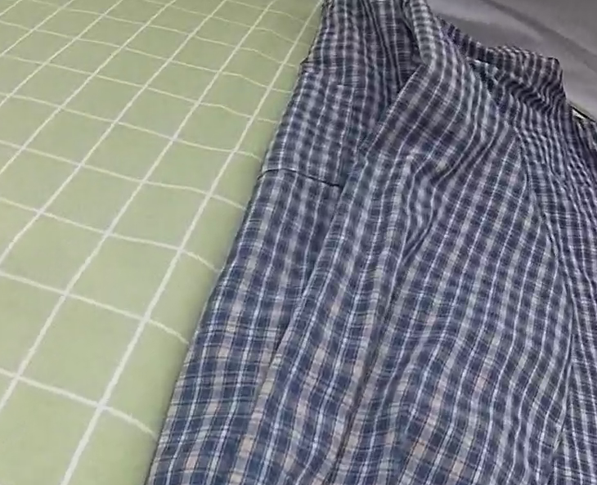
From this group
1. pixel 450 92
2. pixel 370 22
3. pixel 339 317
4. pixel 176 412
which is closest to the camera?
pixel 176 412

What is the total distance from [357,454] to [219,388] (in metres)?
0.061

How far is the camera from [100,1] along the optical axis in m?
0.474

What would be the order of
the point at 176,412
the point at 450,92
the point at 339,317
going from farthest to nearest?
1. the point at 450,92
2. the point at 339,317
3. the point at 176,412

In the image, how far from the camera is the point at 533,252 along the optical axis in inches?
13.06

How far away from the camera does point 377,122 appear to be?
392mm

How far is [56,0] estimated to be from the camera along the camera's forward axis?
46.2 cm

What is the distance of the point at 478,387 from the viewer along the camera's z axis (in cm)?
25.7

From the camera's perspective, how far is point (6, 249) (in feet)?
0.882

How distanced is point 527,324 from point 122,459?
0.206m

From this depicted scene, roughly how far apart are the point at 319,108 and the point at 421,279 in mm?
141

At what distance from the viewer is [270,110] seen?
15.96 inches

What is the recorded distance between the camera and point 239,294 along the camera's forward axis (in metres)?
0.271

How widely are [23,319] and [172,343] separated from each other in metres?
0.066

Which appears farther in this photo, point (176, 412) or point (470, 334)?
point (470, 334)

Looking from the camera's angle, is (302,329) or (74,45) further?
(74,45)

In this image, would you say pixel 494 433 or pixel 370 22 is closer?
pixel 494 433

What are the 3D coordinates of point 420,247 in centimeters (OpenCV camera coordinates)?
(6.5, 0.1, 32.0)

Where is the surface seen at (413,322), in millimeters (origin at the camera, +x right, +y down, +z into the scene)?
(54, 36, 281)

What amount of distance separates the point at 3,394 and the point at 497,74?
0.449m

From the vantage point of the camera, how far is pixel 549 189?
431mm

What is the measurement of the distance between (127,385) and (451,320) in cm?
15.1

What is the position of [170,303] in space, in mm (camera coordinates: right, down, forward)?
(-58, 27, 271)
